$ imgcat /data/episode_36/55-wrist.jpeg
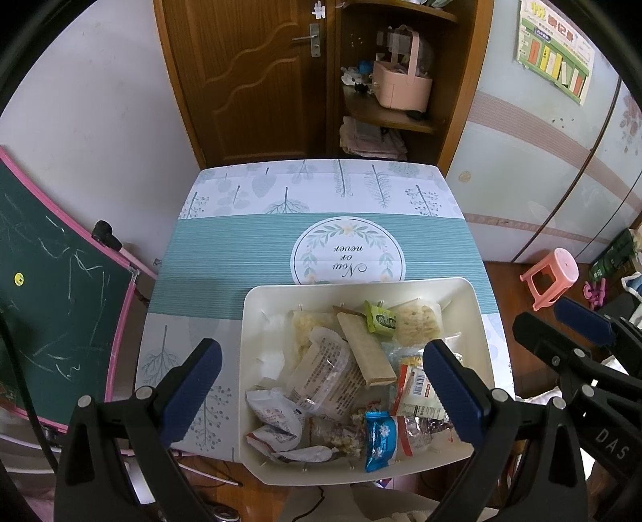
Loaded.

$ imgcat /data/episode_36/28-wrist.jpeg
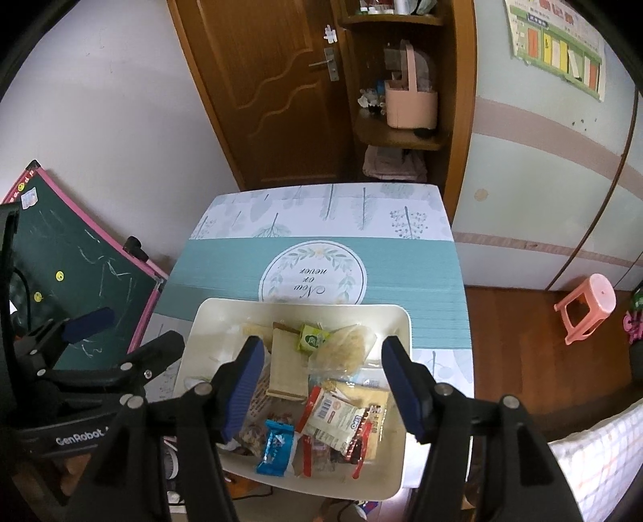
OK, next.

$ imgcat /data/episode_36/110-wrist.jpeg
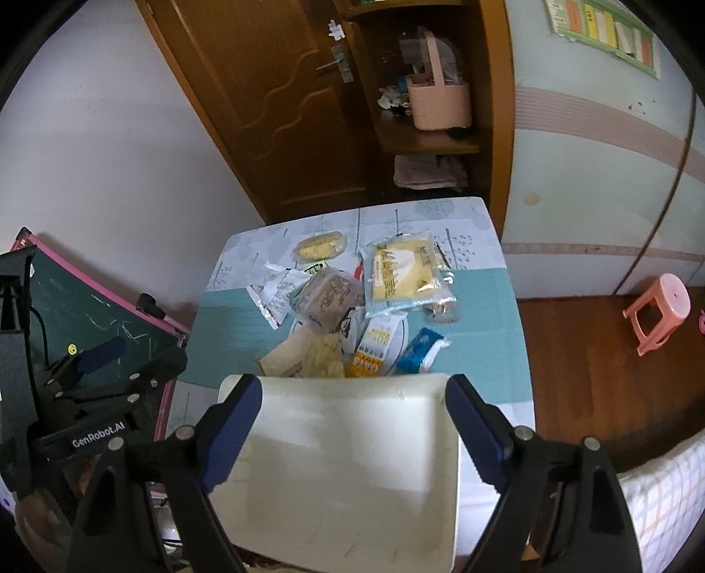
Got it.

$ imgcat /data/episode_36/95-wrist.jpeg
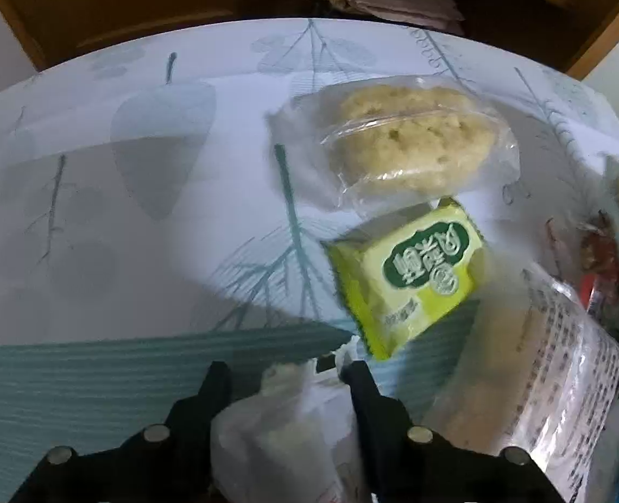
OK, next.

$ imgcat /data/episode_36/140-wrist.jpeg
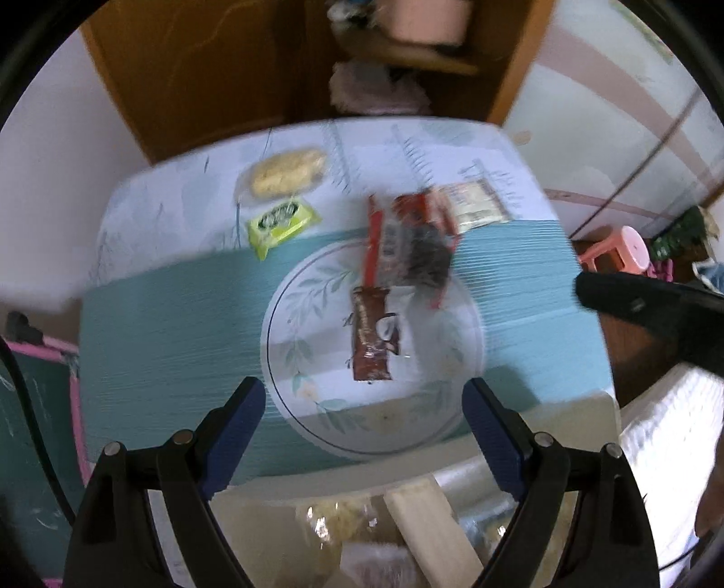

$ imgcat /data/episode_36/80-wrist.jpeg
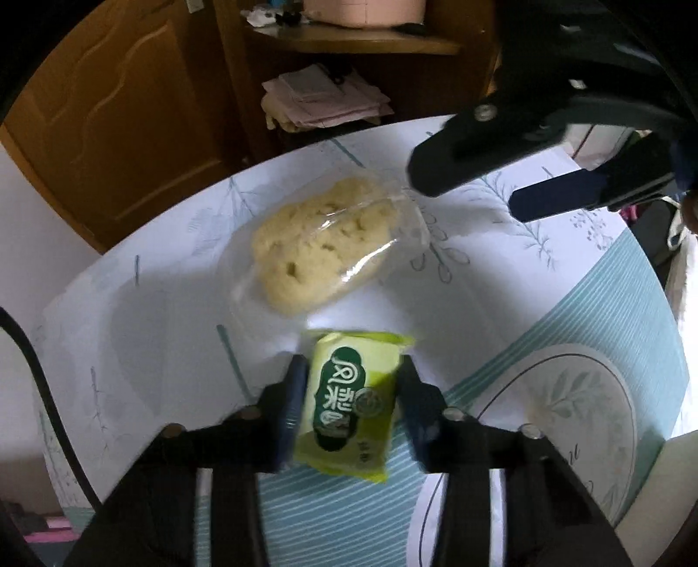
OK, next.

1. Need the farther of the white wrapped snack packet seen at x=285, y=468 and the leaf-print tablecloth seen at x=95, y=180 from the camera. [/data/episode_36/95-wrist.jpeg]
The leaf-print tablecloth.
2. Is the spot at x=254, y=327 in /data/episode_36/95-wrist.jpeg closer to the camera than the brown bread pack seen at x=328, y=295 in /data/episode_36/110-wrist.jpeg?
Yes.
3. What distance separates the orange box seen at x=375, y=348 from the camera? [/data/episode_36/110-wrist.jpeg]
~38.5 cm.
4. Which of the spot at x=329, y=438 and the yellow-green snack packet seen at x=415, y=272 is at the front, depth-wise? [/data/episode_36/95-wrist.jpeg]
The spot at x=329, y=438.
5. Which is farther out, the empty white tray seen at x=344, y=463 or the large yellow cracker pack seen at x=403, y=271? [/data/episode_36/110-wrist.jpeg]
The large yellow cracker pack.
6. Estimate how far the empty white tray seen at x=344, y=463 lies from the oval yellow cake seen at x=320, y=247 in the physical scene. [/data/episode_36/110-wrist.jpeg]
~38.2 cm.
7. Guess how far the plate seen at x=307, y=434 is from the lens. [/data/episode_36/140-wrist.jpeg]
~21.3 cm.
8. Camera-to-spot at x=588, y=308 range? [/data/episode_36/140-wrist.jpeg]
~9.8 cm.
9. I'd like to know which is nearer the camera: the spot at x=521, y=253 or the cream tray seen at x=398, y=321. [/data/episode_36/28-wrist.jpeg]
The cream tray seen at x=398, y=321.
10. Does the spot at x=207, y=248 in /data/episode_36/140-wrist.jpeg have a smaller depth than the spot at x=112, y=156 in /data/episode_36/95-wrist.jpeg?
No.
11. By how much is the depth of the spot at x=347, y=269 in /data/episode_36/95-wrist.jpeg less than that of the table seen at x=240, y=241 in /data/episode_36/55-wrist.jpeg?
33.2 cm.
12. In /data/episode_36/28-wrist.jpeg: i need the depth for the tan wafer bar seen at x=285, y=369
~30.9 cm.
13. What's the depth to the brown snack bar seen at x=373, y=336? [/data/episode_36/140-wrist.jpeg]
~22.8 cm.
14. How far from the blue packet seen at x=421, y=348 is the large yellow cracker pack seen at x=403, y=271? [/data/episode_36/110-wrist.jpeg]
~11.6 cm.
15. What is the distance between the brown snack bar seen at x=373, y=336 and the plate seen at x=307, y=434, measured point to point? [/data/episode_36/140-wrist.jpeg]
~10.0 cm.
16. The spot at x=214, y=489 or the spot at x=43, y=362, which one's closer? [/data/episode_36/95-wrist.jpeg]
The spot at x=214, y=489.
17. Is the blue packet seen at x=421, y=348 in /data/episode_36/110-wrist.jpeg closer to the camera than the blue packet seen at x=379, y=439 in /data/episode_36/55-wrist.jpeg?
No.
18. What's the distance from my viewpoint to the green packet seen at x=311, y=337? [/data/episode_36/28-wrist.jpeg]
~35.1 cm.
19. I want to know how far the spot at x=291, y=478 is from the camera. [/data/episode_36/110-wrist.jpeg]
~32.9 cm.
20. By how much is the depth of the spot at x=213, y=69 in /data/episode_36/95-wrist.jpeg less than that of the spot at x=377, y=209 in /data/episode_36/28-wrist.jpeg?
37.7 cm.
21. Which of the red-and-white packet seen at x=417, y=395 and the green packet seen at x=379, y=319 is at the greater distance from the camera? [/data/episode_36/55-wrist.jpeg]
The green packet.
